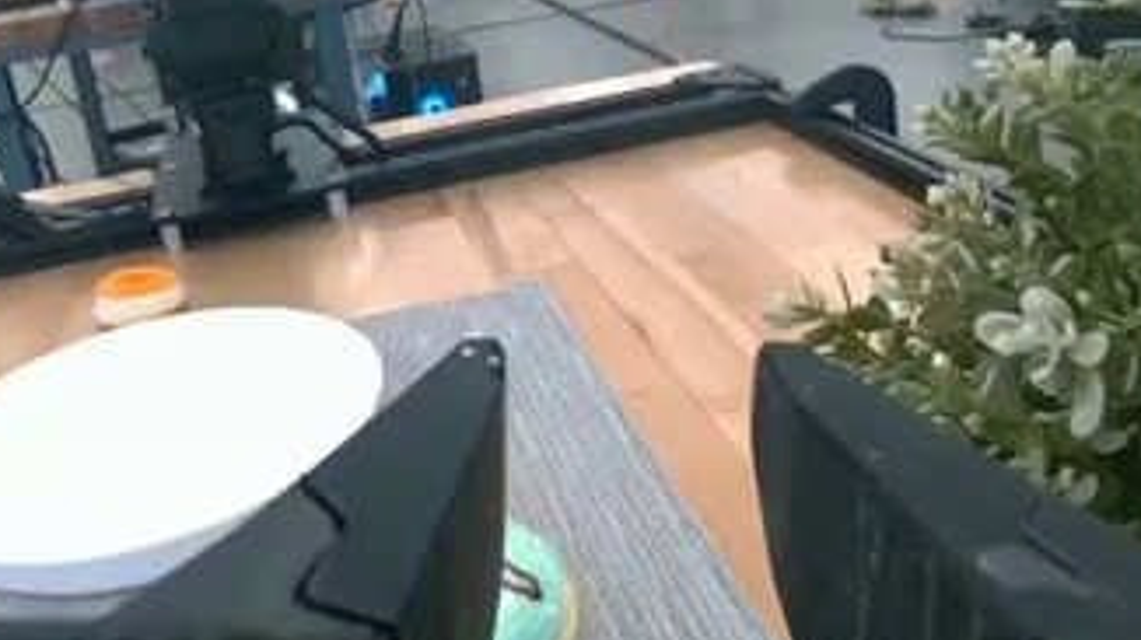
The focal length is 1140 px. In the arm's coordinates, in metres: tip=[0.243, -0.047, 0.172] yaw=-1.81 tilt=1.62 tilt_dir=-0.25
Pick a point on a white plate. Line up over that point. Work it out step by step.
White plate: pixel (134, 442)
Going straight down, the gripper lands: below the image
Offset right in the image ~ -0.195 m
Offset up in the image ~ 0.347 m
Image right, in the arm's axes = (cos(yaw), sin(yaw)) = (cos(-1.81), sin(-1.81)) = (-0.237, -0.972)
Image up, in the arm's axes = (-sin(yaw), cos(yaw)) = (0.972, -0.237)
Move = offset right * image right + offset up * image up = -0.195 * (-0.237, -0.972) + 0.347 * (0.972, -0.237) = (0.383, 0.107) m
Target = tip + move = (0.243, -0.047) + (0.383, 0.107) = (0.626, 0.060) m
Distance to move = sqrt(0.383**2 + 0.107**2) = 0.398 m
Lined up already (within 0.02 m)? 0.398 >= 0.02, so no
